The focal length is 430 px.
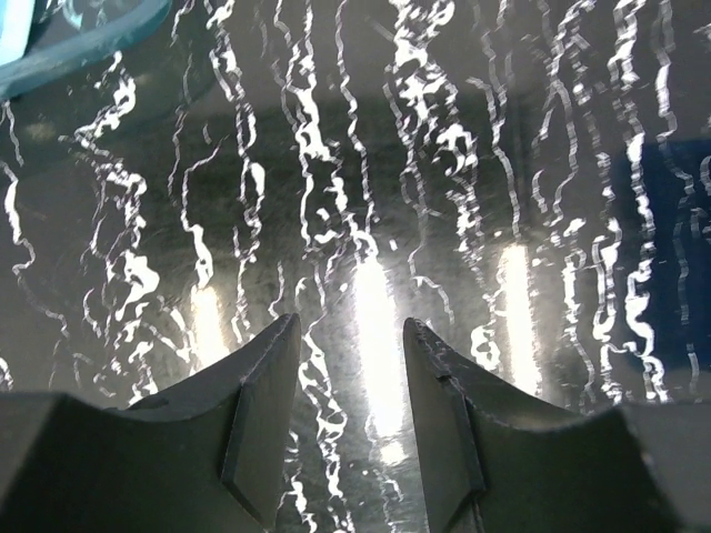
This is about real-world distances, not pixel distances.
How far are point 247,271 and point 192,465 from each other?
33.0cm

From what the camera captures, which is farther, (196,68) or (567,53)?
(567,53)

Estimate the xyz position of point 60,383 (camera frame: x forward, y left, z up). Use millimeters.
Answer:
(360, 249, -95)

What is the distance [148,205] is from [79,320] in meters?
0.112

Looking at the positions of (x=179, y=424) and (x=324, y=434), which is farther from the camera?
(x=324, y=434)

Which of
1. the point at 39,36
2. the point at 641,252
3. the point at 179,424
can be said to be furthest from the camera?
the point at 641,252

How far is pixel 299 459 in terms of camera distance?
39.4cm

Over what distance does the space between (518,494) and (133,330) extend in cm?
37.6

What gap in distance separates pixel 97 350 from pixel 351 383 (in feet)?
0.723

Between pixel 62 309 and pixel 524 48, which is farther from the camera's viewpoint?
pixel 524 48

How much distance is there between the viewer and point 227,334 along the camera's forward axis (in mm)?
379

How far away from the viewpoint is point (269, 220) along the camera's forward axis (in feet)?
1.243

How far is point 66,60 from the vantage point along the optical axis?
317 mm

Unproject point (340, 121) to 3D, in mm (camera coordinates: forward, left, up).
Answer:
(384, 15, 132)

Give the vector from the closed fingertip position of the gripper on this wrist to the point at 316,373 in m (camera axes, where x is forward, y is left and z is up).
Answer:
(0.243, 0.035, -0.074)

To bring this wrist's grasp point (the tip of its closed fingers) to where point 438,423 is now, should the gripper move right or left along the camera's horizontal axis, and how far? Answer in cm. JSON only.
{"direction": "right", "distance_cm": 1.9}

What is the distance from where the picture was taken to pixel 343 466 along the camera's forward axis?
40.1 centimetres

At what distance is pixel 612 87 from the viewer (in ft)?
1.384

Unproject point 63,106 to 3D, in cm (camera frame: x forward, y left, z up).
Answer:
(34.9, 23.9, 13.4)

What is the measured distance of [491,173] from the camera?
16.04 inches

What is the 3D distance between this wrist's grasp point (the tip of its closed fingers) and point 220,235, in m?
0.257

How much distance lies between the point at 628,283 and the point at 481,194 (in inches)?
7.15

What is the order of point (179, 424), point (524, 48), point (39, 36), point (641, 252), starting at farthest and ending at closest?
point (641, 252)
point (524, 48)
point (39, 36)
point (179, 424)

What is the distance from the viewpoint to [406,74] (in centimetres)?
39.0

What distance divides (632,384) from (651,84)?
0.304 metres

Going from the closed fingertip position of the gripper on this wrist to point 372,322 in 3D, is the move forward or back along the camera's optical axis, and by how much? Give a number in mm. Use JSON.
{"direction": "forward", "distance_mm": 249}

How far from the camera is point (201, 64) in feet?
1.193
